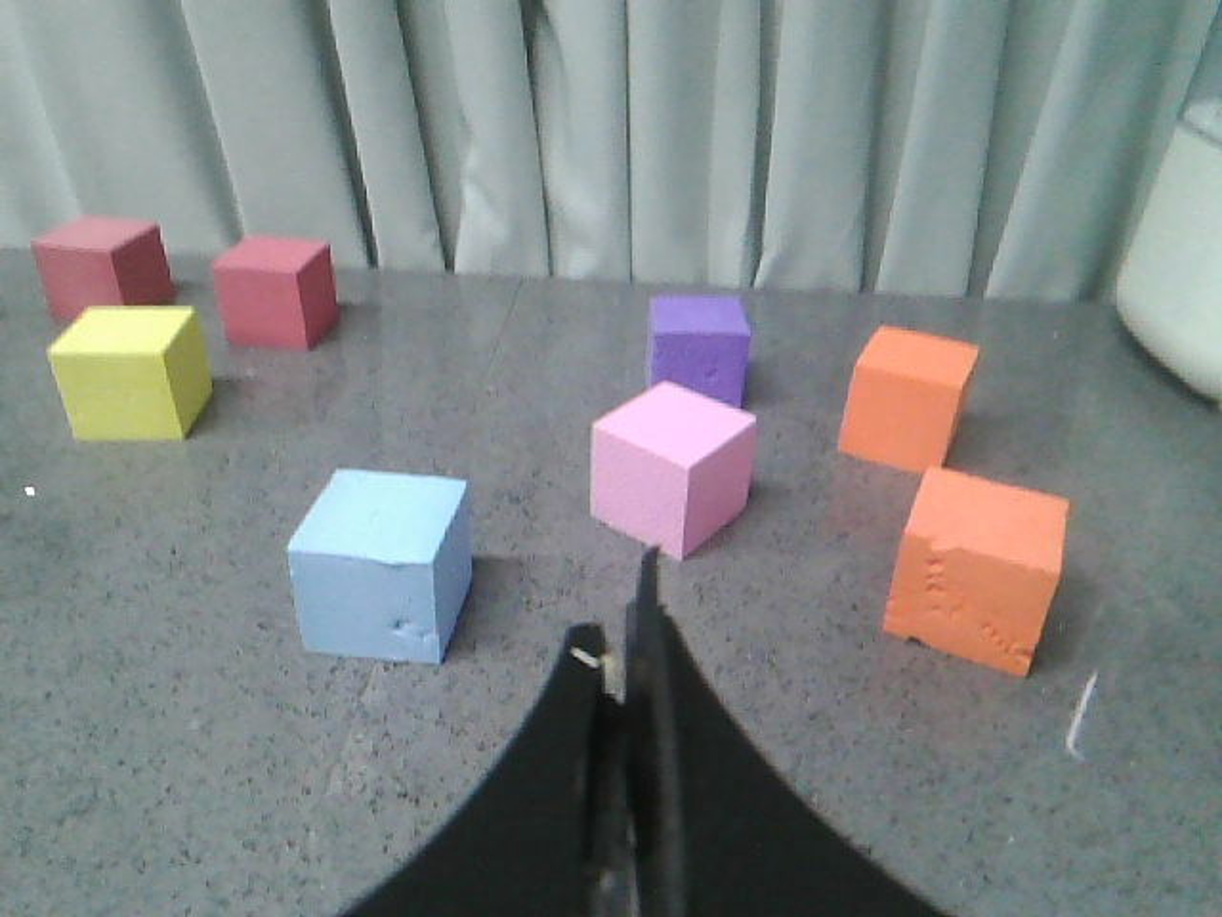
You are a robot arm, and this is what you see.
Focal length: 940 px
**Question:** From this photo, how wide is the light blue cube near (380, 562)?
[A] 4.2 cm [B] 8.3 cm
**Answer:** [B] 8.3 cm

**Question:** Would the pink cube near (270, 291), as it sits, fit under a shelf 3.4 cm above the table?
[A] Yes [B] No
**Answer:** [B] No

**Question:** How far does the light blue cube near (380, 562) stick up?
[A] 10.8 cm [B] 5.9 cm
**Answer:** [B] 5.9 cm

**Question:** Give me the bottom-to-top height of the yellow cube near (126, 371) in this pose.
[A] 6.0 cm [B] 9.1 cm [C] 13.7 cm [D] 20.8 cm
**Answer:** [A] 6.0 cm

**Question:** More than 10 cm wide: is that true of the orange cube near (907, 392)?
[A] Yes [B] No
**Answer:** [B] No

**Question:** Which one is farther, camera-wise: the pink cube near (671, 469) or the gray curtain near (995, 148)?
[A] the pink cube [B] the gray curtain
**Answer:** [B] the gray curtain

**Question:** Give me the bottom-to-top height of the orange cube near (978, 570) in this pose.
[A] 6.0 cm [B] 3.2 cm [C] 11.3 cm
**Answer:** [A] 6.0 cm

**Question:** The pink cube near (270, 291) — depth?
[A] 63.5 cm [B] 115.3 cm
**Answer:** [A] 63.5 cm

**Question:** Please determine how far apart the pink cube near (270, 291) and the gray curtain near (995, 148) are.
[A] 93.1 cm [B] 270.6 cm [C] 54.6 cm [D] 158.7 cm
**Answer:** [C] 54.6 cm

